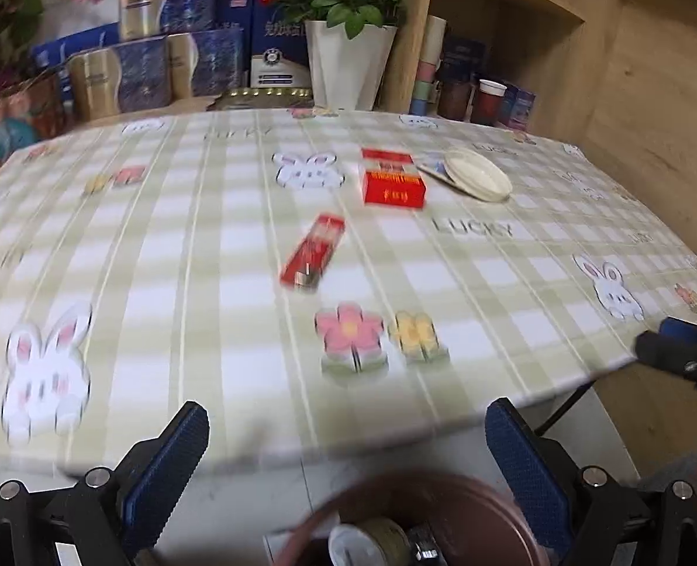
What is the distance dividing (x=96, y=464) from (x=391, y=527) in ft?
1.08

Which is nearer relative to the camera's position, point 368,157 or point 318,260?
point 318,260

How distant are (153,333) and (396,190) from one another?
0.793 ft

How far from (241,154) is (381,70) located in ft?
1.35

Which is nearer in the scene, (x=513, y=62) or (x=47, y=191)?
(x=47, y=191)

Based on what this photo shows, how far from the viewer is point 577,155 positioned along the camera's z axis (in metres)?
0.71

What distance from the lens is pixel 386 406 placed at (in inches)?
7.24

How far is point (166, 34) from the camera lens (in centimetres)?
57.8

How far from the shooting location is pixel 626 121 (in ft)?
2.05

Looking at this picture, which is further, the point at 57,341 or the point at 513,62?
the point at 513,62

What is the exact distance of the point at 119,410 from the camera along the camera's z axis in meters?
0.15

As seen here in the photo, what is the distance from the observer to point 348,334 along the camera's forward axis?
0.711 ft

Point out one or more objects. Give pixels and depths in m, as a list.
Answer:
- shallow cream-white dish (479, 173): 0.407 m
- white-lidded cup (365, 550): 0.314 m
- narrow red packet (313, 252): 0.263 m
- round brown plastic bin (499, 532): 0.280 m
- larger red carton (392, 179): 0.332 m

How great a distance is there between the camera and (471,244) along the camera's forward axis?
0.31 metres

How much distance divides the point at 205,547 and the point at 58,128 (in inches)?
35.54

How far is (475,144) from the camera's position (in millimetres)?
556

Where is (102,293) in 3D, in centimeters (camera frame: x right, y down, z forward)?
(-17.4, 0.6, 21.2)

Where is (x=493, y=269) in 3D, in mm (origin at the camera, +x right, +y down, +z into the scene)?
(122, -12, 288)
